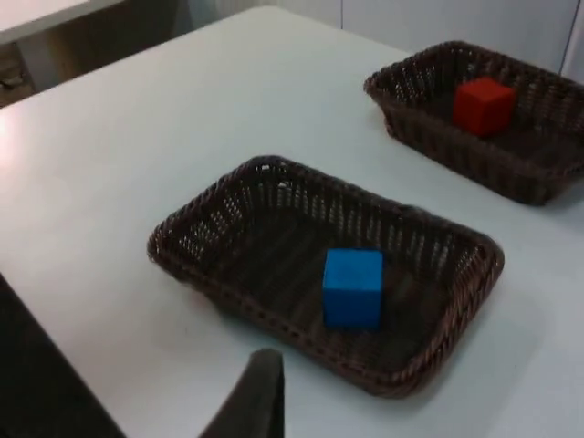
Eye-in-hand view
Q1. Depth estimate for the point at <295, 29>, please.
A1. 102.3 cm

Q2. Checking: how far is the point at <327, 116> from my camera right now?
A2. 78.9 cm

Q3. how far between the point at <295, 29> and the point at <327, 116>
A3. 31.6 cm

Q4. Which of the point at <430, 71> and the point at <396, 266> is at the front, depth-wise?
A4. the point at <396, 266>

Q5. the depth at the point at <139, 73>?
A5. 92.7 cm

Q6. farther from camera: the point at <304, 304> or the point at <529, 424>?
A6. the point at <304, 304>

